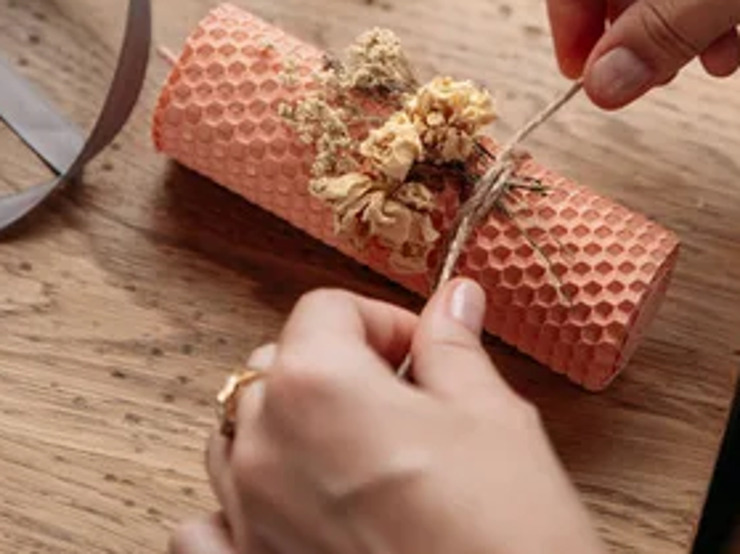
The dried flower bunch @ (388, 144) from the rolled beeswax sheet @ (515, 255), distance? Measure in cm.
4.2 centimetres
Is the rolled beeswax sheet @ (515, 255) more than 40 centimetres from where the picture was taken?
yes
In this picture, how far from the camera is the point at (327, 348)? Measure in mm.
565 millimetres
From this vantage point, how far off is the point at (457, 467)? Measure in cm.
54.9 centimetres
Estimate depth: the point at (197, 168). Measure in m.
0.650 metres
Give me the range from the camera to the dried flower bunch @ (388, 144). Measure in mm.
615 millimetres
